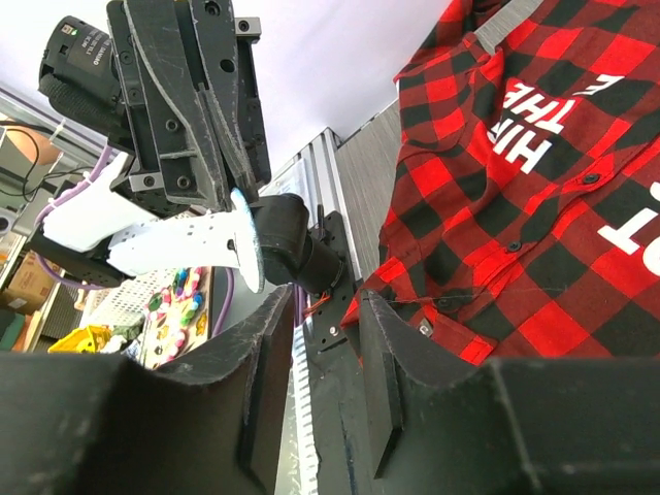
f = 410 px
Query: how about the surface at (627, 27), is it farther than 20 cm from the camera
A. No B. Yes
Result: B. Yes
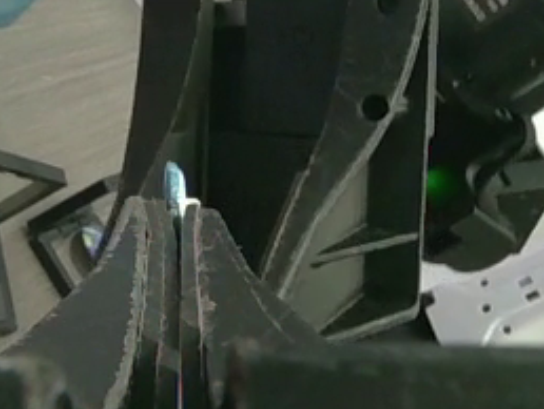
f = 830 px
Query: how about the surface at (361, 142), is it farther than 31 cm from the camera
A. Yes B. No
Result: B. No
